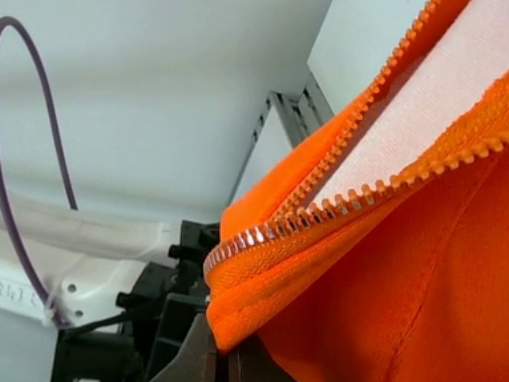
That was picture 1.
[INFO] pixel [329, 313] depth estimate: 0.160m.
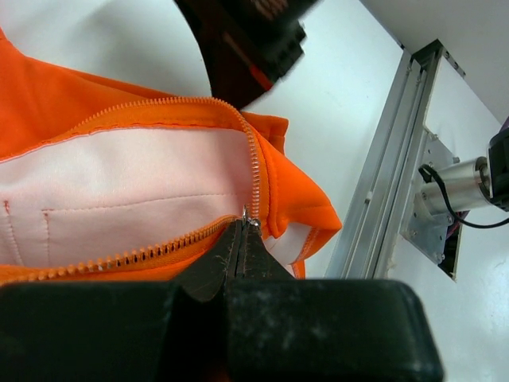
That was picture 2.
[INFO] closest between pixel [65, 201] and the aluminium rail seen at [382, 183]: Pixel [65, 201].
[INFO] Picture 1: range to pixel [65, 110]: 0.814m.
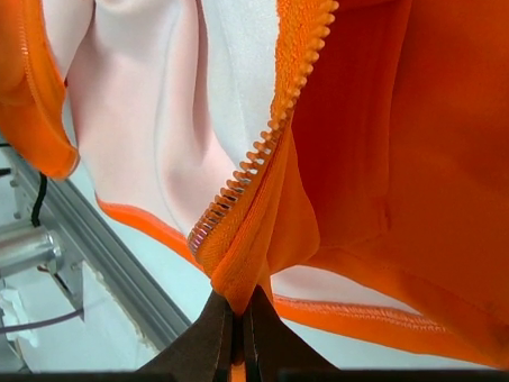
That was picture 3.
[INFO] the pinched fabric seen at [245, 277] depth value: 0.123m.
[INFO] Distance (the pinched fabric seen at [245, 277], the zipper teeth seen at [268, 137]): 0.039m.
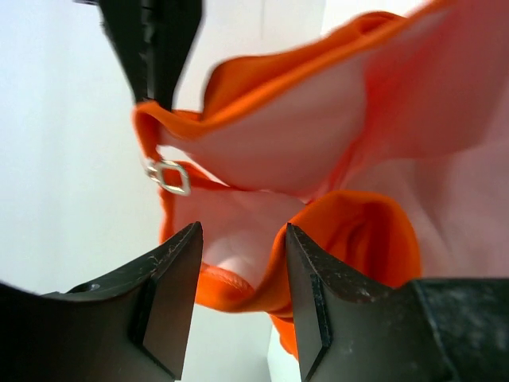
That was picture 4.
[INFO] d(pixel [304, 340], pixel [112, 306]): 0.059m.
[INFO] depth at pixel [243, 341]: 0.851m.
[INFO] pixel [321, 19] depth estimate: 0.731m.
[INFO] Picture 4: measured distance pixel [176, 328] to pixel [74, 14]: 0.751m.
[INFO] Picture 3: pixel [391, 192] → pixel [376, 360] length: 0.105m.
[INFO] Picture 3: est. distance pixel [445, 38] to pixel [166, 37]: 0.162m.
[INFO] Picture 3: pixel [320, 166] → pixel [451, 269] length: 0.072m.
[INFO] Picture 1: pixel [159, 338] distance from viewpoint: 0.263m.
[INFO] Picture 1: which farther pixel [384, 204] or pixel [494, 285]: Pixel [494, 285].
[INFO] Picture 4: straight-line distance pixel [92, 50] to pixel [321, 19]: 0.516m.
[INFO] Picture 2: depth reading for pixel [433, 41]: 0.573m.
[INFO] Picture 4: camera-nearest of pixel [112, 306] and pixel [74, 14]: Pixel [112, 306].
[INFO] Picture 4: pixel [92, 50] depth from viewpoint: 0.648m.
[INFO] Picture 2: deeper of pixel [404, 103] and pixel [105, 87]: Pixel [404, 103].
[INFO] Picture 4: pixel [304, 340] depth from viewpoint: 0.093m.
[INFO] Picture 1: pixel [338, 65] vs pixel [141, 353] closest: Pixel [141, 353].
